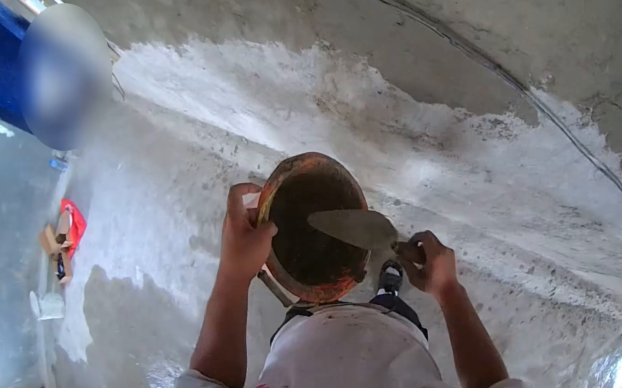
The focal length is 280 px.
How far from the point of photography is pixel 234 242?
0.39m

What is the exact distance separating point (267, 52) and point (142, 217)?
1.56m

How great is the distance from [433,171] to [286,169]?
0.46m

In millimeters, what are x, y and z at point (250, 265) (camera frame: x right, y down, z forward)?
(-88, 103, 397)

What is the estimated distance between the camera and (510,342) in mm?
1130

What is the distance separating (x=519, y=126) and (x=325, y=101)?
424 mm

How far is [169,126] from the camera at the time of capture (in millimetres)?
1719

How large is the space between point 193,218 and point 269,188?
4.349 feet

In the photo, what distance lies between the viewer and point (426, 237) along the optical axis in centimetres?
49.9

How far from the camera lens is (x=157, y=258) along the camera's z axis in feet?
5.16

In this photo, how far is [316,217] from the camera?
50.0 centimetres

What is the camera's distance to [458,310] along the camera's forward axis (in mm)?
441

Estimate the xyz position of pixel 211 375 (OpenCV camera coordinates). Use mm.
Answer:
(-164, 294, 370)

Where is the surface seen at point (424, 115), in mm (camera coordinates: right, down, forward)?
(214, -148, 491)

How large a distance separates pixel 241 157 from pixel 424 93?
1.33 m

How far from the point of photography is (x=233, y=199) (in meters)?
0.41

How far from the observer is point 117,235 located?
1611 mm

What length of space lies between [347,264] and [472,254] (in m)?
1.03
